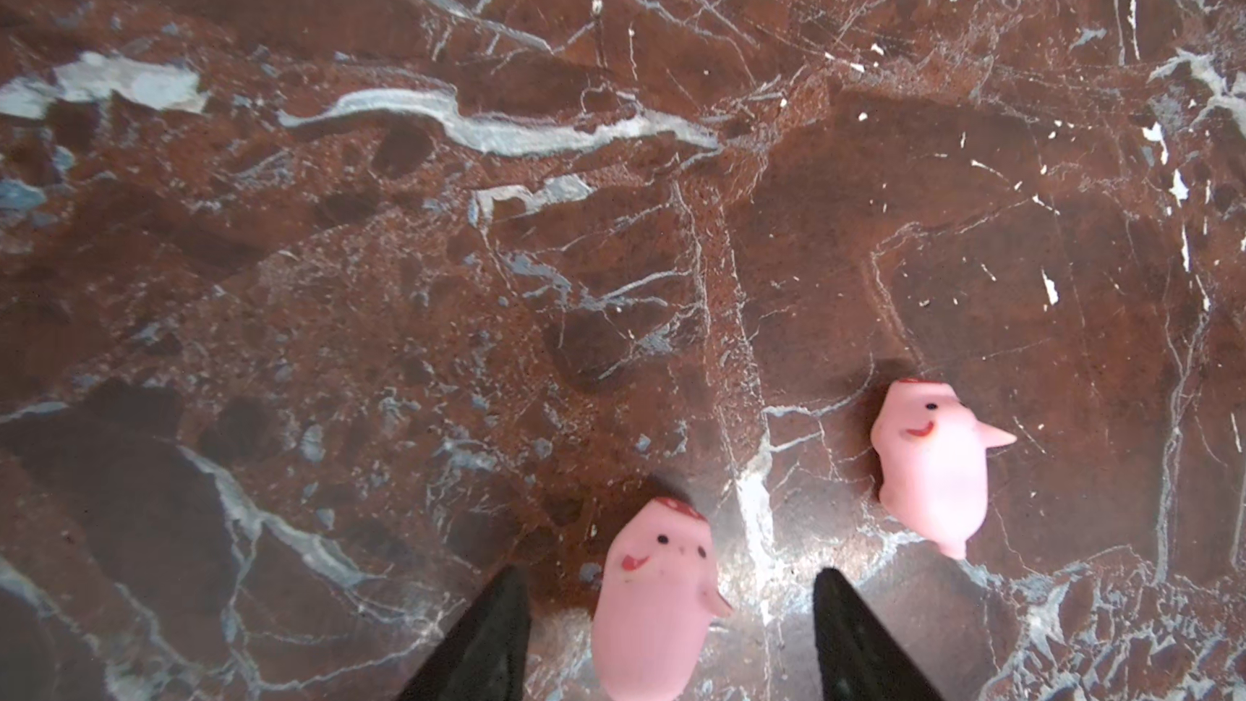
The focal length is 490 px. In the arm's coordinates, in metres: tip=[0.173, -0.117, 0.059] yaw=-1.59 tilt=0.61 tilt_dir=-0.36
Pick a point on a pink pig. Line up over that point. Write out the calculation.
Pink pig: at (662, 602)
Spot straight below the gripper: (642, 544)
Offset right in the picture ≈ 0.004 m
Offset up in the picture ≈ -0.012 m
Picture right, in the arm's axes = (cos(yaw), sin(yaw)) = (cos(-1.59), sin(-1.59)) = (-0.019, -1.000)
Picture up, in the arm's axes = (-sin(yaw), cos(yaw)) = (1.000, -0.019)
Move = offset right · picture right + offset up · picture up = 0.004 · (-0.019, -1.000) + (-0.012) · (1.000, -0.019) = (-0.012, -0.004) m
Goal = tip + move = (0.173, -0.117) + (-0.012, -0.004) = (0.161, -0.121) m
Distance to move = √((-0.012)² + (-0.004)²) = 0.013 m
Lined up to begin with (within 0.02 m)? 0.013 < 0.02, so yes
